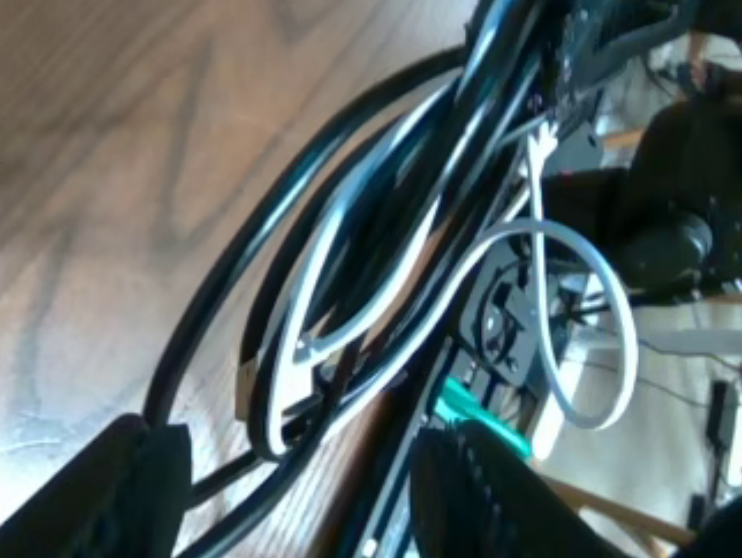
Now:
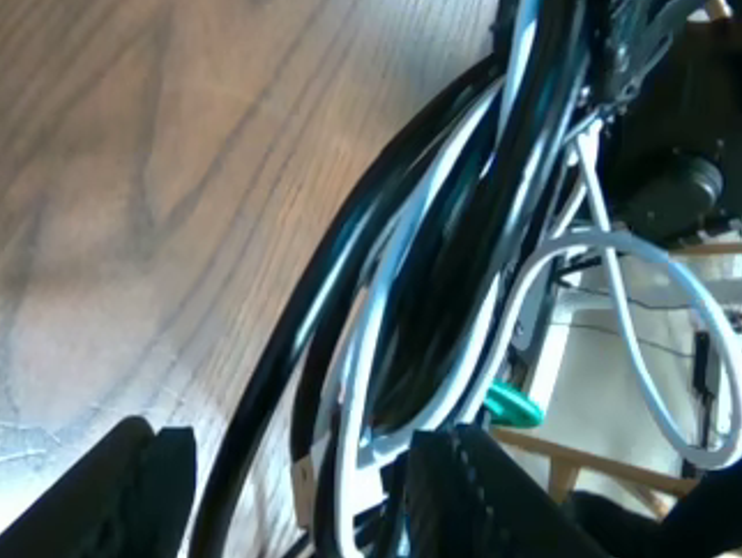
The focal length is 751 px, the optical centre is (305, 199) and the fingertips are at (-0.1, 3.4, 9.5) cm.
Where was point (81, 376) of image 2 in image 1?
[98, 376]
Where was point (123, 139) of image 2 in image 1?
[155, 159]
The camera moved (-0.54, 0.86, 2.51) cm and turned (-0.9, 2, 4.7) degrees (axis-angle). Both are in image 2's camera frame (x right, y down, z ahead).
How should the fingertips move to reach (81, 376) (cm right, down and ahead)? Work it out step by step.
In image 1: (98, 376)
Lens distortion: small
With the camera's turn undone = (98, 376) rotated by (0.9, -2, -4.7) degrees = (85, 383)
Shift in y = 383 − 376 = 7 px, too small to triangulate
Depth by eye ≈ 29.2 cm
Right of the camera = (x − centre x) × depth ÷ focal length = (81 − 305) × 29.2 ÷ 751 = -8.7 cm
Down from the camera = (y − centre y) × depth ÷ focal length = (376 − 199) × 29.2 ÷ 751 = 6.9 cm
From the fingertips = (right, down, depth) − fingertips = (-8.7, 6.9, 29.2) − (-0.1, 3.4, 9.5) = (-8.6, 3.5, 19.7) cm
Between the fingers? no
